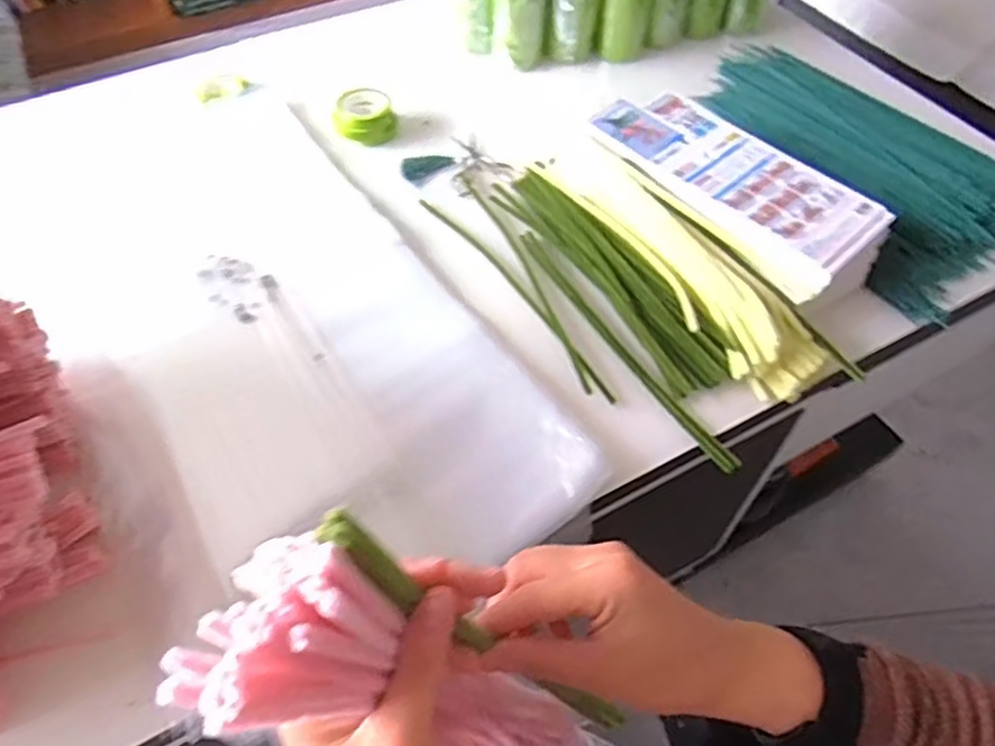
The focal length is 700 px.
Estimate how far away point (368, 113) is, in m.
0.762
